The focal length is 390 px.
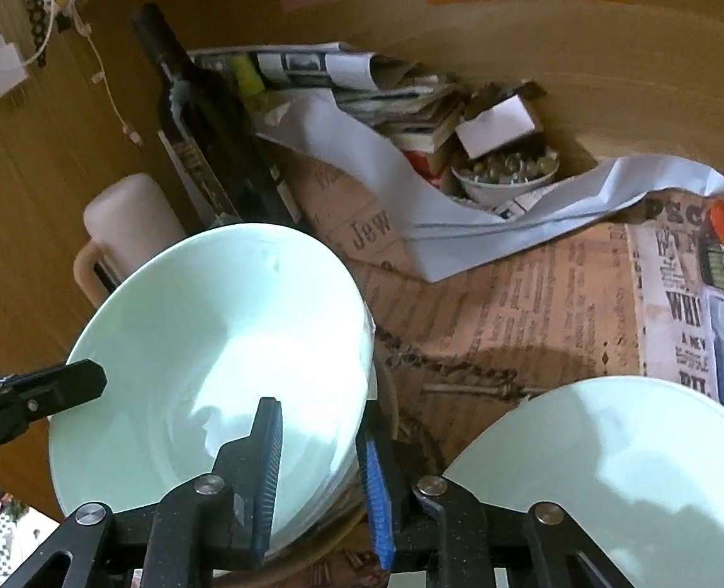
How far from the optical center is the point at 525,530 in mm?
66

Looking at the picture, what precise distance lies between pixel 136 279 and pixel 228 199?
6.12 inches

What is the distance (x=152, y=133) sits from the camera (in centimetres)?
34.8

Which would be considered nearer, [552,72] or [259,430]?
[259,430]

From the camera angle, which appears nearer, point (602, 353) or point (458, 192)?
point (602, 353)

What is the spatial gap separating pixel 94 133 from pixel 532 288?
42.2cm

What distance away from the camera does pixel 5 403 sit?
9.8 cm

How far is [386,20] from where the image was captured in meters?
0.35

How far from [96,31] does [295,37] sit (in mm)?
240

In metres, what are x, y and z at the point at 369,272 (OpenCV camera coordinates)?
(0.006, -0.018, 0.322)

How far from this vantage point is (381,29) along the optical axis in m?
0.36

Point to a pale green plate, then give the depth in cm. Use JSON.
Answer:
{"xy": [619, 504], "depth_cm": 13.6}

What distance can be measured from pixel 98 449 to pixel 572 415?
0.726 feet

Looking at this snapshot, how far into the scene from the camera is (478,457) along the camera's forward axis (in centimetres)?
15.3

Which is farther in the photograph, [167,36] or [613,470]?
[167,36]

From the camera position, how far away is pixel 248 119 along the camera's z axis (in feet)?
0.97

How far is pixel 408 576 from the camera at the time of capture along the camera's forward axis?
121 mm

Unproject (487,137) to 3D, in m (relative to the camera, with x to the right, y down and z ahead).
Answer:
(0.116, -0.141, 0.320)
